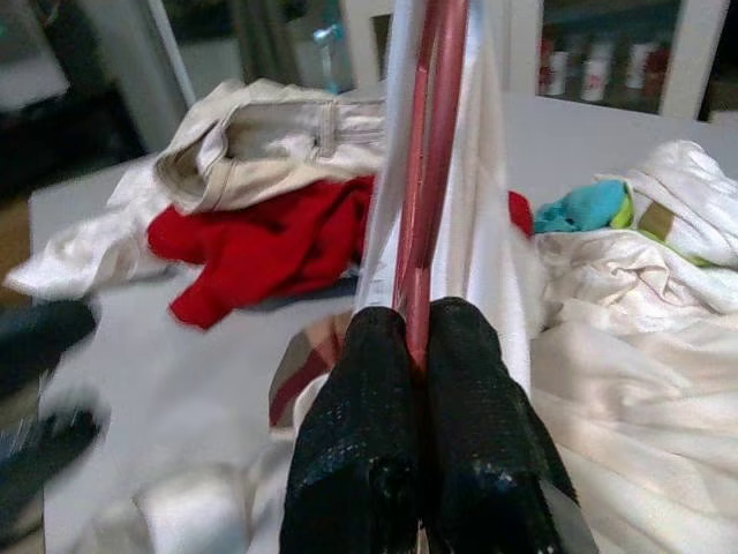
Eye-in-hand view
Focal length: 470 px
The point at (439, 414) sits 0.067 m from the camera.
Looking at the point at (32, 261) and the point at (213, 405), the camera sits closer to the point at (213, 405).
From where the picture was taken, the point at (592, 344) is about 0.265 m away.
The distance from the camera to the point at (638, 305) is 0.284 m.
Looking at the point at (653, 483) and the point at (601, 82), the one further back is the point at (601, 82).
